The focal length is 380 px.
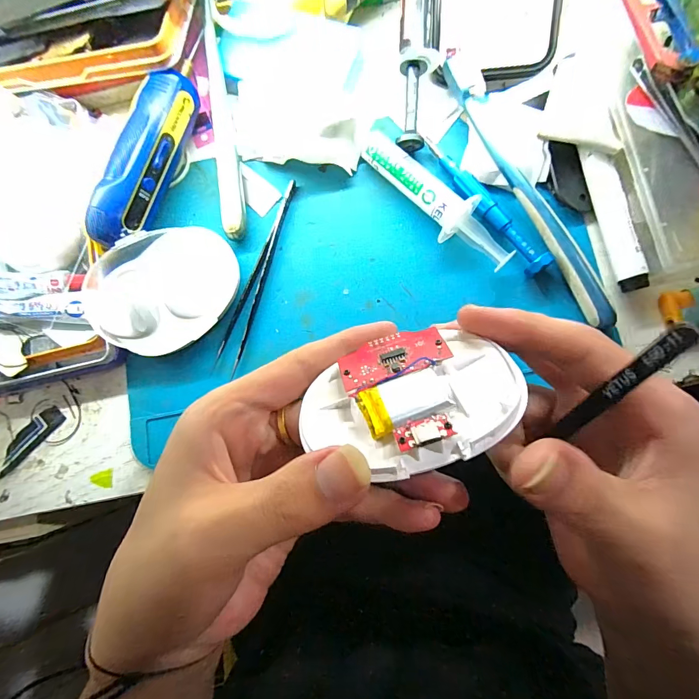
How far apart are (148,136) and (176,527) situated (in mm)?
221

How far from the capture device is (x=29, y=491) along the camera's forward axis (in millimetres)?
240

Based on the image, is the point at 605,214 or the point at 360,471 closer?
the point at 360,471

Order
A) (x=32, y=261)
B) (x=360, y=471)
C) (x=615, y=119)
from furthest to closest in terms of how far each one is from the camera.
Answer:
(x=32, y=261) → (x=615, y=119) → (x=360, y=471)

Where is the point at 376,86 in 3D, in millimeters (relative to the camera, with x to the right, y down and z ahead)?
(18, -176, 258)

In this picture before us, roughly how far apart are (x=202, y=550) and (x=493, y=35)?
1.026 ft

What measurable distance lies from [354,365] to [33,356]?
0.708ft

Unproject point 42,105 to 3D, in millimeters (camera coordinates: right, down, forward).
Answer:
(-205, -162, 254)

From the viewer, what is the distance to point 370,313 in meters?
0.237

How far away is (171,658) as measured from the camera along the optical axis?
15.4 cm

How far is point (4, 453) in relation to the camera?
0.245 meters

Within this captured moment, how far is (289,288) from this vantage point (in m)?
0.242

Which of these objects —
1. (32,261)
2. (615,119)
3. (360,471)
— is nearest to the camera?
(360,471)

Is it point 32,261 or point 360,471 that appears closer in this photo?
point 360,471

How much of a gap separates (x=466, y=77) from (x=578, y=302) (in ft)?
0.491

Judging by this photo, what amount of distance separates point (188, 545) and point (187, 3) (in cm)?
30.0

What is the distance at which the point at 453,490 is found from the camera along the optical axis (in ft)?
0.426

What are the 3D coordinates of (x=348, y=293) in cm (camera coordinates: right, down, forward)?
(-0.1, -3.5, 23.9)

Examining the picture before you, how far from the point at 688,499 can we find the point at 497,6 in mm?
281

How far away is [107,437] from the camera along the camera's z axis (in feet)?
0.792

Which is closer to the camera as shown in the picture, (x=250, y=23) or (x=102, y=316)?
(x=102, y=316)

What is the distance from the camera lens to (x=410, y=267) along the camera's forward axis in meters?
0.240

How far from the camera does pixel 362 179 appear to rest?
0.248m
